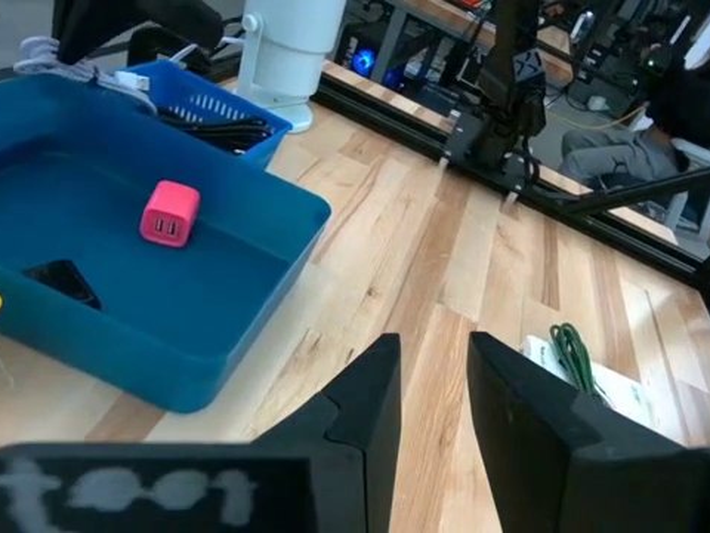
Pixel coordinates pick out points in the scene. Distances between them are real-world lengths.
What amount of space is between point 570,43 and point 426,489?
2087 mm

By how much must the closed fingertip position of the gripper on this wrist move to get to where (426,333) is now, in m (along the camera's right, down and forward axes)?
(0.043, 0.038, 0.300)

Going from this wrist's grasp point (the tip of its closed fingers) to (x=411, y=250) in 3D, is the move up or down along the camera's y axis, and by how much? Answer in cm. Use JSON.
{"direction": "up", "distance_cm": 3.6}

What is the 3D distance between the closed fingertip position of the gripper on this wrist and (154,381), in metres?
0.210

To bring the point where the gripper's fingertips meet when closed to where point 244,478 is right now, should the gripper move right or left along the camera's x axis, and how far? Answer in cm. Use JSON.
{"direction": "left", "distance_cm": 2.8}

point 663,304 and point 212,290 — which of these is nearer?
point 212,290

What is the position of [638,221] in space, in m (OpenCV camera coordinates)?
(0.458, -0.073, 0.737)

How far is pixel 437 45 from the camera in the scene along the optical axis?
8.956ft

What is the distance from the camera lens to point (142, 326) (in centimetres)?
32.6

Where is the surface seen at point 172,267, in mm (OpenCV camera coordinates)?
(-137, 1, 373)

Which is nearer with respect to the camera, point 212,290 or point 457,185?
point 212,290

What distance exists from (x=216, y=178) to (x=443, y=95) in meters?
2.681

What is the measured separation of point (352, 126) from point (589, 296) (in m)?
0.385

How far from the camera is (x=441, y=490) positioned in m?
0.303

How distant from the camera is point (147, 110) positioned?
41.9cm

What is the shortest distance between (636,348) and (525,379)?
0.507 metres

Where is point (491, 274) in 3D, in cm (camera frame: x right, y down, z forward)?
(14.9, 0.9, 51.2)

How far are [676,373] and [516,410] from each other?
529 millimetres

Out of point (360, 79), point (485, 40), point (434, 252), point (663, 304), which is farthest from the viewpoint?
point (485, 40)

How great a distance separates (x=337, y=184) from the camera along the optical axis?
21.44 inches

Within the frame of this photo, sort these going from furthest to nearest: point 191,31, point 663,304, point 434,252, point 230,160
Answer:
point 663,304 → point 434,252 → point 230,160 → point 191,31

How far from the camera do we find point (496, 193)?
0.670m

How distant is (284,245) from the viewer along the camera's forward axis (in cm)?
41.2

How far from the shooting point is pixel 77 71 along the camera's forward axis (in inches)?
15.55

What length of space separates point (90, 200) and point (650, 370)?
1.791 ft

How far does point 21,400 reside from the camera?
269 mm

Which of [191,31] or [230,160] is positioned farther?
[230,160]
